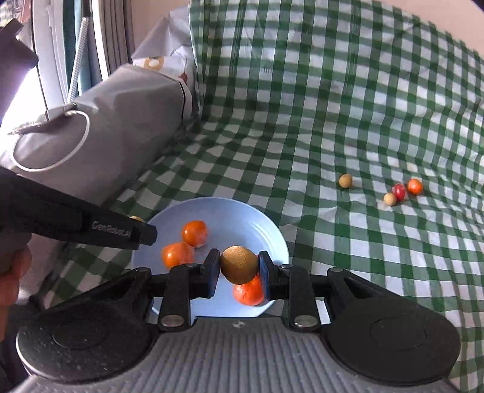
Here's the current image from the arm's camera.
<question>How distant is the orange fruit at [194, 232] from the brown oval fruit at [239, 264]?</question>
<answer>About 16.1 centimetres.</answer>
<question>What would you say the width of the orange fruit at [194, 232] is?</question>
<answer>About 3.3 centimetres.</answer>
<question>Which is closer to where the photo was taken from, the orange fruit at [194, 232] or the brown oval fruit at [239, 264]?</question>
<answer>The brown oval fruit.</answer>
